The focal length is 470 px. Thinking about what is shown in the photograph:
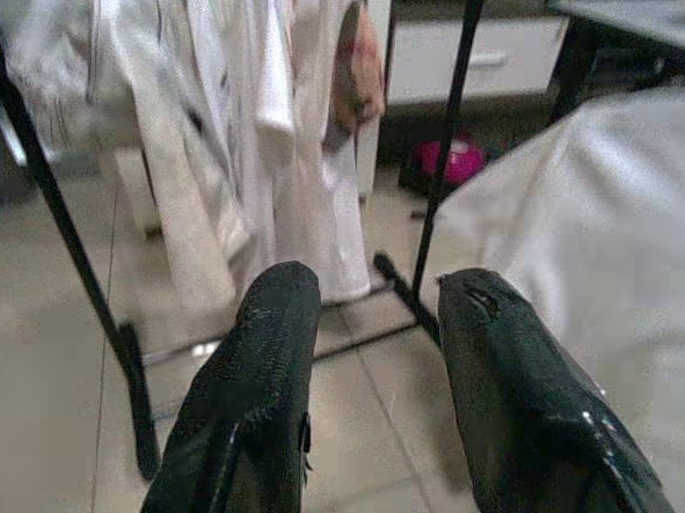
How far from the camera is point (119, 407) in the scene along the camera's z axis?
86.5cm

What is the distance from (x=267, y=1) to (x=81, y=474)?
783mm

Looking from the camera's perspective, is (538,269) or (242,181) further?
(242,181)

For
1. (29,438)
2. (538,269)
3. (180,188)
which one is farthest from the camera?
(29,438)

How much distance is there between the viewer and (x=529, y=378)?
6.4 centimetres

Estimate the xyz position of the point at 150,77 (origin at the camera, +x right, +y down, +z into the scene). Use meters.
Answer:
(-0.198, -0.184, 0.478)

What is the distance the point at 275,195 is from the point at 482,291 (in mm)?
632

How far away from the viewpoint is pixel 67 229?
2.219 feet

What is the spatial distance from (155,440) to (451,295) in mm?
884

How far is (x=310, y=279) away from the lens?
93 mm

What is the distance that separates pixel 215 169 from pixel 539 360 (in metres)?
0.619

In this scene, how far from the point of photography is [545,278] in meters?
0.388

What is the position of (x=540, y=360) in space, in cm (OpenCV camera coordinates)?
(2.7, 1.4, 6.5)

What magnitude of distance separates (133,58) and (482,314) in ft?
1.596

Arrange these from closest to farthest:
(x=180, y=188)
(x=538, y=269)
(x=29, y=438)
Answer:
1. (x=538, y=269)
2. (x=180, y=188)
3. (x=29, y=438)

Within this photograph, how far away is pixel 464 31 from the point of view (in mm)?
767

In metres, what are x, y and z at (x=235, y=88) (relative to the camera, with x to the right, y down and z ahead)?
(-0.136, -0.213, 0.594)

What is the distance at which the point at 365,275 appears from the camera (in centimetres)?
84.9

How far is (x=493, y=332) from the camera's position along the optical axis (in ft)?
0.237

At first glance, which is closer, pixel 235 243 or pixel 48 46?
pixel 48 46

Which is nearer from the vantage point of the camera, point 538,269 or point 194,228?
point 538,269

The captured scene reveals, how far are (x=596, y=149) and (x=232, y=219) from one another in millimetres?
471

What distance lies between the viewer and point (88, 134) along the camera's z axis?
1.809 ft
